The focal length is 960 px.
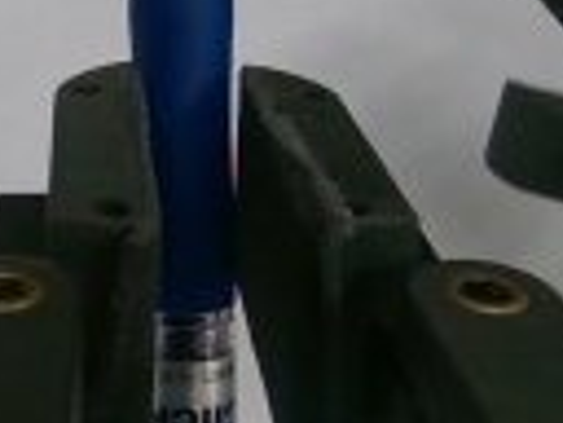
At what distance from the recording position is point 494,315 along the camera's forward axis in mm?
74

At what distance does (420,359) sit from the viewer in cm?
7.4

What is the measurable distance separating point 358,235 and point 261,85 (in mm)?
28

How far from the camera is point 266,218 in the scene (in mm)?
95

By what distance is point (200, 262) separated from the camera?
10.3cm

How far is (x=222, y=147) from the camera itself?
10.4 cm

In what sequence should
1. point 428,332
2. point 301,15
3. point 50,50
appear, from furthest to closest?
point 301,15
point 50,50
point 428,332

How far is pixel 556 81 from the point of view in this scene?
417 mm

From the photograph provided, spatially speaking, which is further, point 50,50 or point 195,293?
point 50,50

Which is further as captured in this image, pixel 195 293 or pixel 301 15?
pixel 301 15

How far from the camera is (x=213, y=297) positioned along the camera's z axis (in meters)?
0.103

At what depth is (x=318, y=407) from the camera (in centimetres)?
8.6

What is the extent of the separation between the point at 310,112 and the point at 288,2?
0.252 m

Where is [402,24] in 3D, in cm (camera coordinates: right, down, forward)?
(4.5, -7.2, 37.5)

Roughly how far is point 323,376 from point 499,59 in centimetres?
33.5

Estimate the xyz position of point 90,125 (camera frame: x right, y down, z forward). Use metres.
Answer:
(-0.019, -0.008, 0.092)

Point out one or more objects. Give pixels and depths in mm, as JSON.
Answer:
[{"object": "blue pen", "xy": [186, 85], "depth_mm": 101}]

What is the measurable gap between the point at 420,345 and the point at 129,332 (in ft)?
0.075
